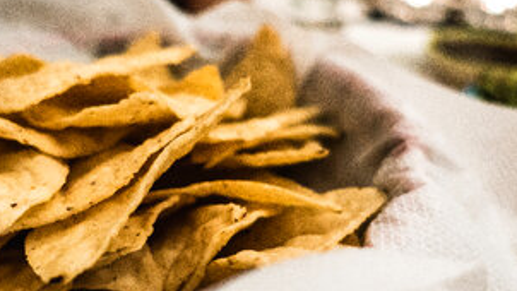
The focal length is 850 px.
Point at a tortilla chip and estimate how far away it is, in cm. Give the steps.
Pixel: (112, 213)
Edges: (38, 274), (249, 86)
Apparent size = sqrt((249 - 38)**2 + (274 - 86)**2) = 283 px
Real size ~ 8.1 cm
Depth = focal length * real size / apparent size = 850 * 8.1 / 283 = 24.3 cm
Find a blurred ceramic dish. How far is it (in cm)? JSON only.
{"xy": [481, 57], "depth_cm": 53.6}
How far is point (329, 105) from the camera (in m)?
0.354
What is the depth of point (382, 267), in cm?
22.9
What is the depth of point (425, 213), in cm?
27.0
